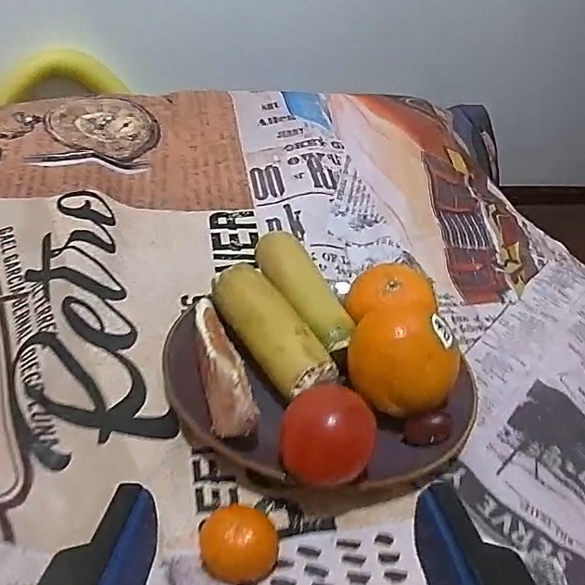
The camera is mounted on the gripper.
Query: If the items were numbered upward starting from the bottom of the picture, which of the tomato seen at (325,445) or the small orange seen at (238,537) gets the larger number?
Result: the tomato
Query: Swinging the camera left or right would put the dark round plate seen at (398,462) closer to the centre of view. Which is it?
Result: right
